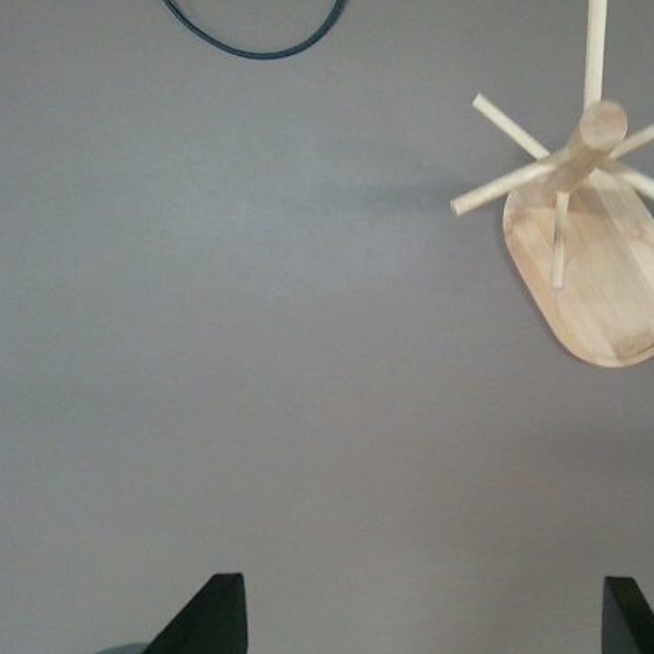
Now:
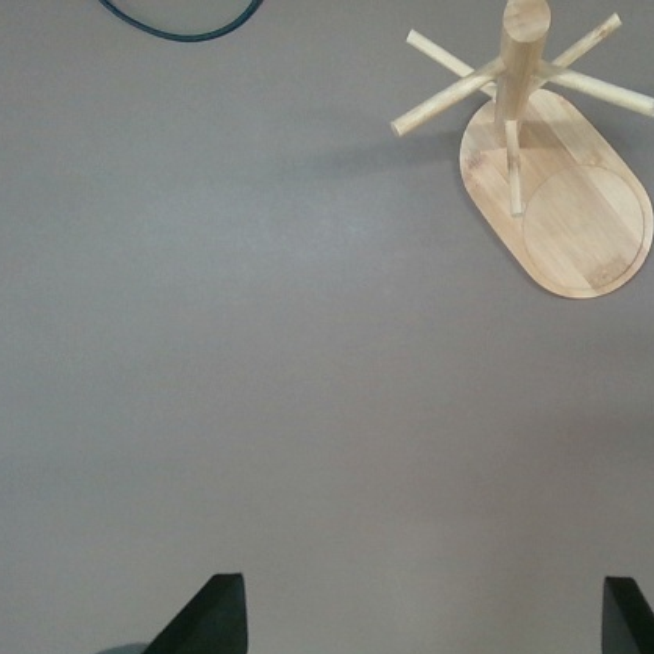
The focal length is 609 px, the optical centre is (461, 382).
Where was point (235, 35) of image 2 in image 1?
[298, 58]
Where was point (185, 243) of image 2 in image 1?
[218, 255]
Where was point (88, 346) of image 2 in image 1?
[106, 342]
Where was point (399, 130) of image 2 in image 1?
[458, 210]
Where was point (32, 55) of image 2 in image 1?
[93, 50]
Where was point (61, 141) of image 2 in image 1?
[109, 137]
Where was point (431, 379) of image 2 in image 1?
[443, 423]
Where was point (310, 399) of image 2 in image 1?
[320, 426]
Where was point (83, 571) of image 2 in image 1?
[70, 562]
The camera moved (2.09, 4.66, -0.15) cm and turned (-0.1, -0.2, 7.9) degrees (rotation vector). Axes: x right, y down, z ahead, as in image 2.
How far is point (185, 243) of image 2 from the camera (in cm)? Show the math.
In image 1: (218, 255)
Lens distortion: small
Without the rotation = (218, 255) rotated by (0.1, 0.2, -7.9) degrees = (205, 289)
Parallax in y = 289 − 243 = 46 px
Pixels from centre = 289 − 382 = -93 px
Depth = (focal length × move down − pixels from centre × move ahead) ÷ parallax = (609 × 4.66 − (-93) × (-0.15)) ÷ 46 = (2837.94 − 13.95) ÷ 46 = 2823.99 ÷ 46 = 61.4 cm
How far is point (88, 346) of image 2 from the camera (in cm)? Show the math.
In image 1: (106, 342)
Lens distortion: small
Without the rotation = (106, 342) rotated by (0.1, 0.2, -7.9) degrees = (107, 390)
Parallax in y = 390 − 346 = 44 px
Pixels from centre = 390 − 382 = 8 px
Depth = (focal length × move down − pixels from centre × move ahead) ÷ parallax = (609 × 4.66 − 8 × (-0.15)) ÷ 44 = (2837.94 − (-1.2)) ÷ 44 = 2839.14 ÷ 44 = 64.5 cm
